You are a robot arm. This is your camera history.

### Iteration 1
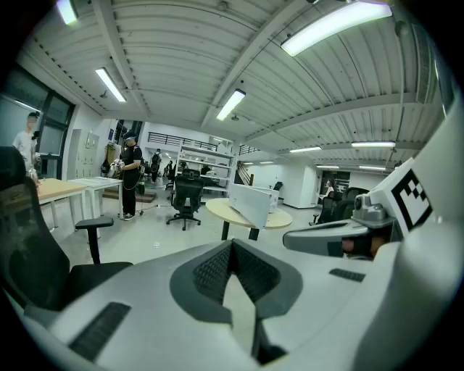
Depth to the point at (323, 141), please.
3.13 metres
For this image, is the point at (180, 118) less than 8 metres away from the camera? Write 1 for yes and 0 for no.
1

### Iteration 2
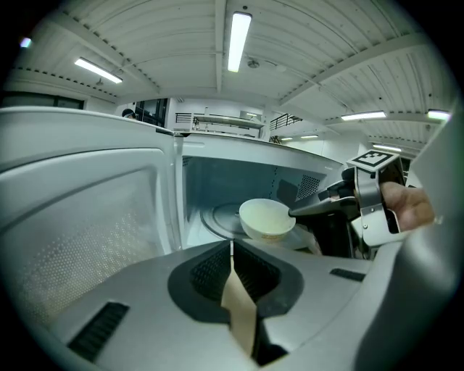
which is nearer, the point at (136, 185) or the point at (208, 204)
The point at (136, 185)
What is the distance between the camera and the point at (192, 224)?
0.26 metres
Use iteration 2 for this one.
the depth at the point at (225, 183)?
0.46 metres
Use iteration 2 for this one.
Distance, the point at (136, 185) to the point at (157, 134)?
0.06 metres
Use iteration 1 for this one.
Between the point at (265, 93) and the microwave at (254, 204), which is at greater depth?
The point at (265, 93)
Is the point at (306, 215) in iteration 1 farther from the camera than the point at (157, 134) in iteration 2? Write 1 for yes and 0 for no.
1
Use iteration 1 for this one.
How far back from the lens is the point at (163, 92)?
1.94 metres
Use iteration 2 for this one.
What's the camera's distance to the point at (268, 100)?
2.80 metres
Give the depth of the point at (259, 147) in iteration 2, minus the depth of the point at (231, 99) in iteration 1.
-1.59 metres
